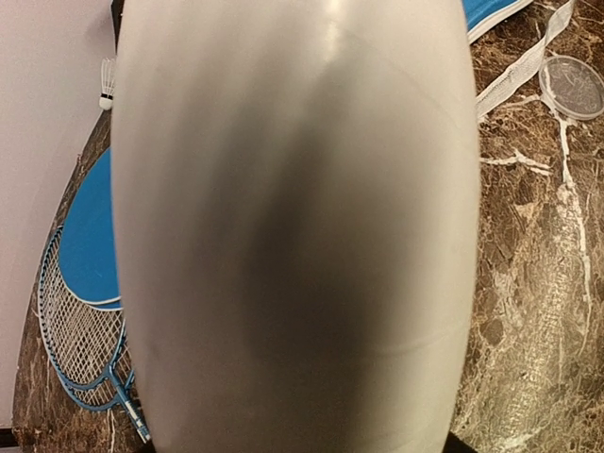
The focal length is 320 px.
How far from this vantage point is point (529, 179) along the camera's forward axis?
18.5 centimetres

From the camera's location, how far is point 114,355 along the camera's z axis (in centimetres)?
26.9

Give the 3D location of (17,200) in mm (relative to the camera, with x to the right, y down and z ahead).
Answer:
(-443, -44, 386)

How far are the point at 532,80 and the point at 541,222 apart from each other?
0.410ft

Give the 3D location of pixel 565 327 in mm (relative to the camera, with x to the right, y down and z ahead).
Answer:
(174, 64, 149)

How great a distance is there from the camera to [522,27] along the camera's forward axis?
0.212m

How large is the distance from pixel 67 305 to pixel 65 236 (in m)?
0.094

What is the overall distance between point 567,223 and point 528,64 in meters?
0.137

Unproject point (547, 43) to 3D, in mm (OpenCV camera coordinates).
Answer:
(233, -168, 198)

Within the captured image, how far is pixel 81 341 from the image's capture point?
0.307m

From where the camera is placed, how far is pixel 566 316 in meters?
0.151

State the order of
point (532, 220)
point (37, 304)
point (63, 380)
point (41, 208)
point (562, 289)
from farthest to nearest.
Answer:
point (41, 208) → point (37, 304) → point (63, 380) → point (532, 220) → point (562, 289)

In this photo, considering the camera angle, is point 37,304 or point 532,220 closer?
point 532,220

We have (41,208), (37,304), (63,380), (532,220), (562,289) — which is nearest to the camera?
(562,289)

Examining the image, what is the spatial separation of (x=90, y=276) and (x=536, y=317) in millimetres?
376

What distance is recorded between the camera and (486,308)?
177 mm

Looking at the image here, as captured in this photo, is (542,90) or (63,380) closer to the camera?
(542,90)

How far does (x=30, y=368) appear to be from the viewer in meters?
0.361

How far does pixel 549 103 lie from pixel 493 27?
98mm

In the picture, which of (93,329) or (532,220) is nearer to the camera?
(532,220)

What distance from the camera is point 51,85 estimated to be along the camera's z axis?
0.385 meters

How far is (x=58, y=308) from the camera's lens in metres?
0.351

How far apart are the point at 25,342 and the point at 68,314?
179 mm
